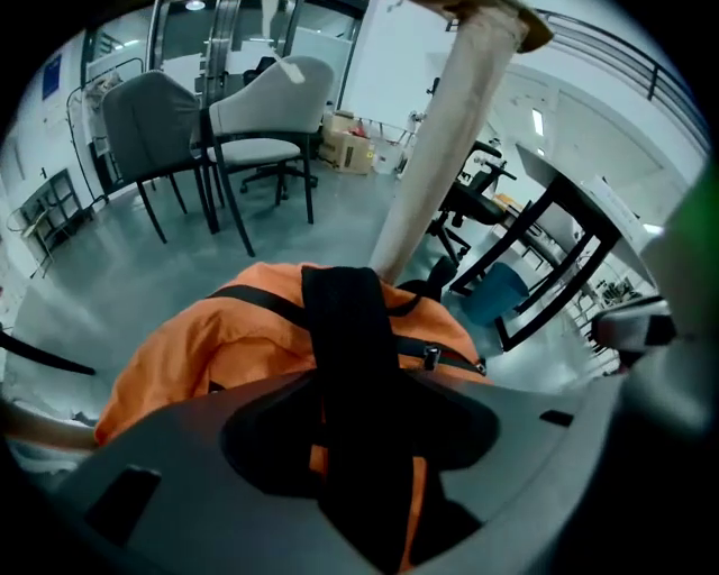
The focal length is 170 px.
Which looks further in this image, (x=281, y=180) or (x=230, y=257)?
(x=281, y=180)

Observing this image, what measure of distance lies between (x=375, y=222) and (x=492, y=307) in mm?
905

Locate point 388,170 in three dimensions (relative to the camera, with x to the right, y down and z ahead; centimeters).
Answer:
(44.6, -187.4, 233.6)

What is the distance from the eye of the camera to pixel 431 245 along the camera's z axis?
3.860 feet

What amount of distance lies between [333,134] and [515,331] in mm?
2648

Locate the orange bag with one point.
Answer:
(190, 348)

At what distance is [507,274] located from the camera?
0.708m

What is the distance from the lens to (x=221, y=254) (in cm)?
68.0

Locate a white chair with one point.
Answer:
(271, 108)

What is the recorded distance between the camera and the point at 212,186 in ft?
3.467

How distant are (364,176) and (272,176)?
3.662 ft

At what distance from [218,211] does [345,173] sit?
1538 mm

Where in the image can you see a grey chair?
[152, 136]

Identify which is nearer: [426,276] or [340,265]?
[340,265]

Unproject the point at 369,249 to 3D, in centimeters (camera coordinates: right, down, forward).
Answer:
(5.3, -22.5, 95.0)

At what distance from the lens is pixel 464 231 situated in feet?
5.257

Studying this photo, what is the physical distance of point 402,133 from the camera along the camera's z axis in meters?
2.035

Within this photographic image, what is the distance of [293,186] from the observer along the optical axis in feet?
4.241

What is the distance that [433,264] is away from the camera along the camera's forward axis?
3.360 feet

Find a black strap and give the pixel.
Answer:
[348, 325]
